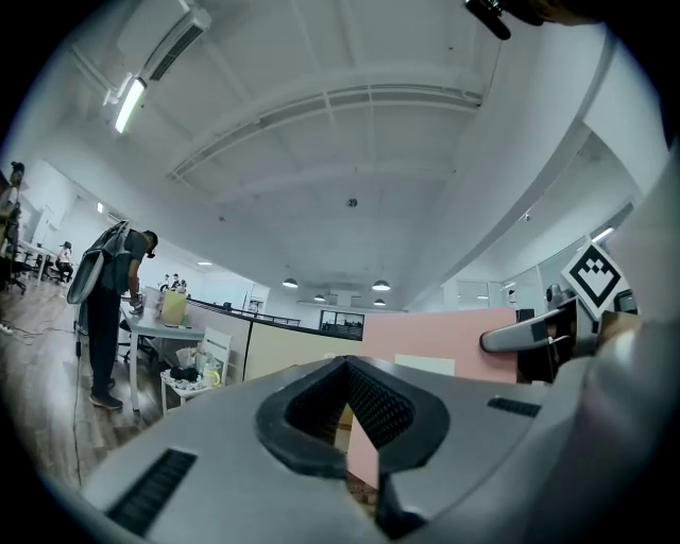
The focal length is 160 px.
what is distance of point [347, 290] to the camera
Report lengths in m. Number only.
7.56
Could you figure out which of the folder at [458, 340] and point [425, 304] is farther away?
point [425, 304]
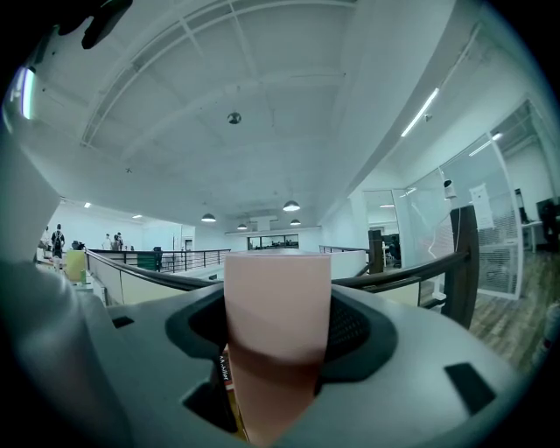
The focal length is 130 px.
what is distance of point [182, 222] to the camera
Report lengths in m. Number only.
4.41
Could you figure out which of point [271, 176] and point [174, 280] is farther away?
point [271, 176]
